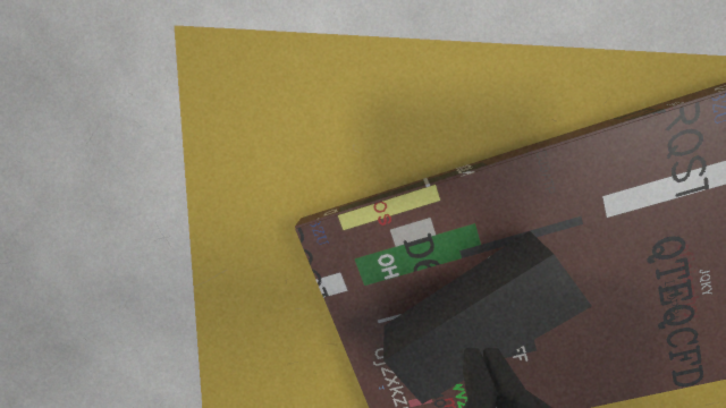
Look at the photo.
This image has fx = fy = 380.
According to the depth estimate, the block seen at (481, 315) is 15.1cm from the camera.
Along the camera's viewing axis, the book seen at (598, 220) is 16.3cm out.
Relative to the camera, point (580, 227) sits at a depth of 16.4cm.
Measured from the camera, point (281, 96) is 17.1cm away.
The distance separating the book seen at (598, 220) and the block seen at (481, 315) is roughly 6.8cm.
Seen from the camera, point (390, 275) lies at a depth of 17.7cm.
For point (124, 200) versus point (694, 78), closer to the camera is point (694, 78).
